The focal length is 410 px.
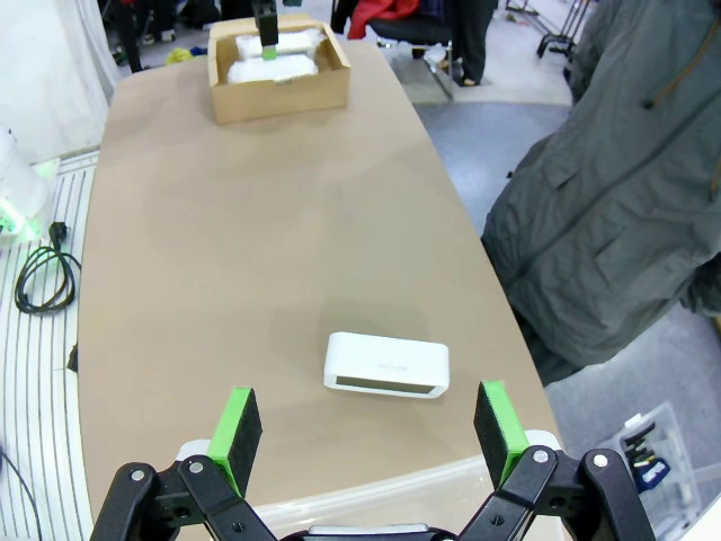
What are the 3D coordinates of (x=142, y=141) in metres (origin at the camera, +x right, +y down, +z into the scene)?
(-0.397, -0.249, 0.643)

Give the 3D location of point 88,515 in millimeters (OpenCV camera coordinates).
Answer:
(-426, 370, 461)

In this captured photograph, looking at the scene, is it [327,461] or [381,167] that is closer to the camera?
[327,461]

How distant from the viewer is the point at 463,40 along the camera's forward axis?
80.81 inches

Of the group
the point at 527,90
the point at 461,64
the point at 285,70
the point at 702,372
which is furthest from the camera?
the point at 527,90

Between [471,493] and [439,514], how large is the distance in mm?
46

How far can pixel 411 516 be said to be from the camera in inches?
16.17

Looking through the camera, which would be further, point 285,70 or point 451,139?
point 451,139

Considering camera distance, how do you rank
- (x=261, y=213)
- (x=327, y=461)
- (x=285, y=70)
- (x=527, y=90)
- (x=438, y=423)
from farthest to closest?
1. (x=527, y=90)
2. (x=285, y=70)
3. (x=261, y=213)
4. (x=438, y=423)
5. (x=327, y=461)

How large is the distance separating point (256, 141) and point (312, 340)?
368 millimetres

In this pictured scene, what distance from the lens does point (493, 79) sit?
2.39 metres

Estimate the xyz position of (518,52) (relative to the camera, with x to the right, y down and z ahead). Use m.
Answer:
(1.204, -1.731, 2.653)

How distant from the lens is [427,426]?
46.4 centimetres

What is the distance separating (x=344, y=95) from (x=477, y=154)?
147.1 centimetres

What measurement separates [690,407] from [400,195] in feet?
6.23

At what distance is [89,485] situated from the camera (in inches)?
14.83

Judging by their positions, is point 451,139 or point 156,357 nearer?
point 156,357

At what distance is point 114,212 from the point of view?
56.6 centimetres

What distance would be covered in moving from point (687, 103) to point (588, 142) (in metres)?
0.17

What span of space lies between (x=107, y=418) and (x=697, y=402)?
2.29 m

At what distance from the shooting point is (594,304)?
0.54 meters

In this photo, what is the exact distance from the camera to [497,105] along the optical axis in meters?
2.25

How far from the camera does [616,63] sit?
0.41 meters
